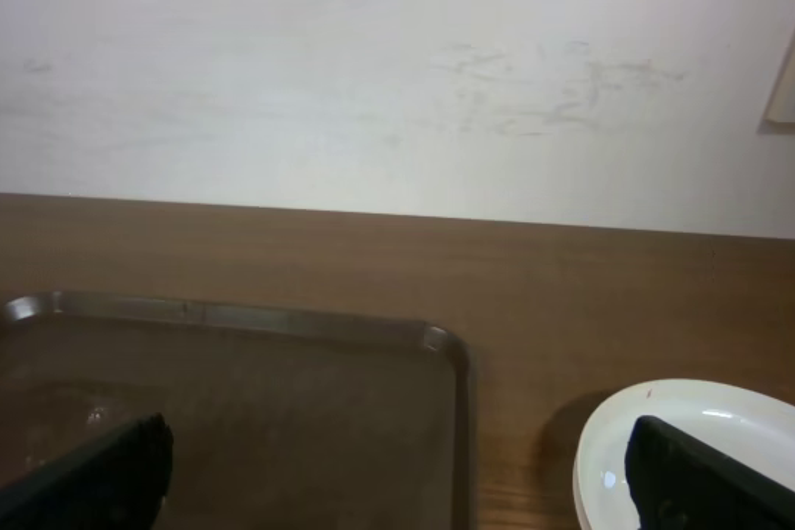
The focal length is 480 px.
Question: tool tip to the plate at (791,446), distance please
Answer: 0.318 meters

